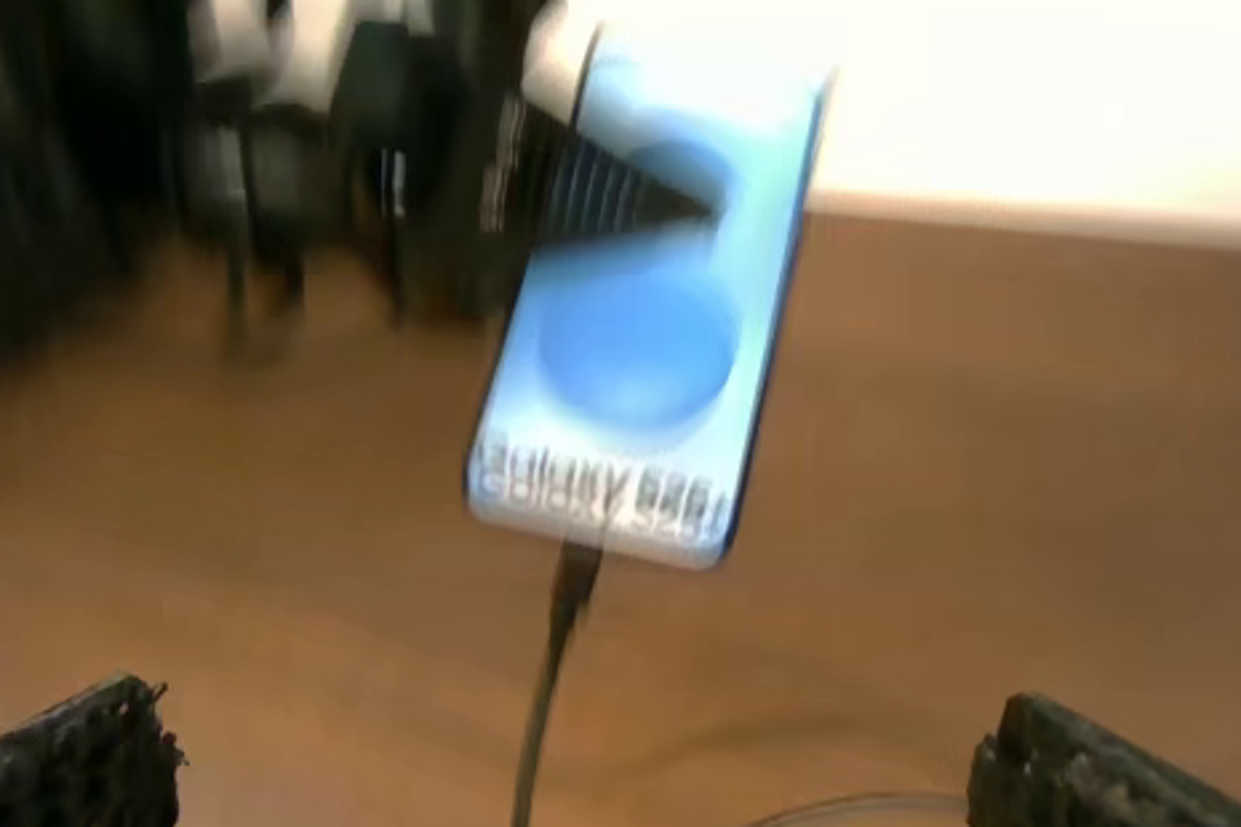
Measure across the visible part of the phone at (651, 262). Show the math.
Physical size ≈ 13.8 cm
Edge pixels: (591, 543), (698, 48)
Size in pixels = √((698 - 591)² + (543 - 48)²) = 506 px
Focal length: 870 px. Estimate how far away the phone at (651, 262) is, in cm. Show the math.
Depth = focal length · physical size / size in pixels = 870 · 13.8 / 506 = 23.7 cm
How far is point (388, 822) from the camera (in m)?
0.442
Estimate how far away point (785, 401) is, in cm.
54.4
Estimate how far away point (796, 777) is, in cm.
42.1
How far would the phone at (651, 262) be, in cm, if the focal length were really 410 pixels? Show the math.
Depth = focal length · physical size / size in pixels = 410 · 13.8 / 506 = 11.2 cm
